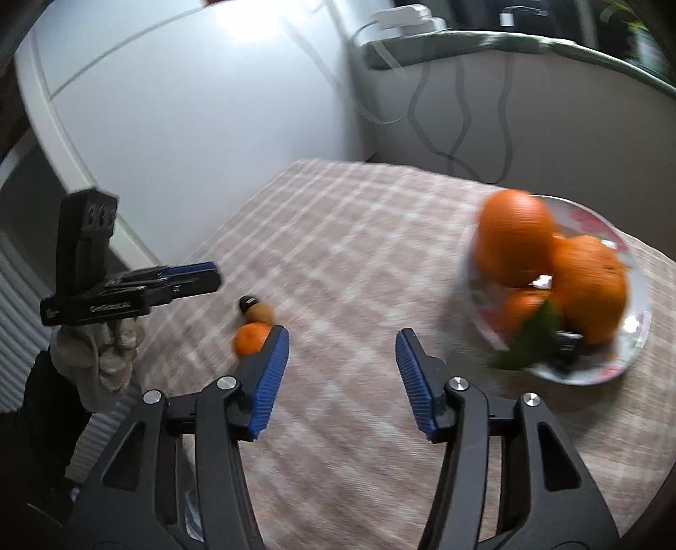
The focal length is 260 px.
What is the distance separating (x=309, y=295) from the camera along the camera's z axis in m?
0.247

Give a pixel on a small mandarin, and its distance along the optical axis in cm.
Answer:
(522, 307), 12.1 cm

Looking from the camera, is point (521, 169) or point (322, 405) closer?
point (322, 405)

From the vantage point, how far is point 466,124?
1.473 ft

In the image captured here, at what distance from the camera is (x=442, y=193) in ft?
0.945

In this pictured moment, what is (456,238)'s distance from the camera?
0.236 meters

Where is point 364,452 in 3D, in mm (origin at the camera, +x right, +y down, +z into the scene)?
(16, 120, 137)

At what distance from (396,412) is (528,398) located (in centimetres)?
10.8

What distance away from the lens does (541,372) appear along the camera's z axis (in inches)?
4.11

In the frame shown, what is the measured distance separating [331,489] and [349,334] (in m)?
0.122

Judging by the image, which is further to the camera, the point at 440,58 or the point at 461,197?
the point at 440,58

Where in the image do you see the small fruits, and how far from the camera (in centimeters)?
[252,334], 18.6 centimeters

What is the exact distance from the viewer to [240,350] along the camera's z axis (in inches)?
7.17

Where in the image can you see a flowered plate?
(638, 292)

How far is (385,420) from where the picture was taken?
149 mm

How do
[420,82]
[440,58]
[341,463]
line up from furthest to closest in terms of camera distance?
1. [420,82]
2. [440,58]
3. [341,463]

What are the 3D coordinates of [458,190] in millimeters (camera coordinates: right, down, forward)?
(144, -93, 285)

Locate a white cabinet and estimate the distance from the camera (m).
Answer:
(181, 110), 0.316 m

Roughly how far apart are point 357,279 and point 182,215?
340mm

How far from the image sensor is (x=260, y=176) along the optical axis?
47.9cm

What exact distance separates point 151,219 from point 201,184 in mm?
108
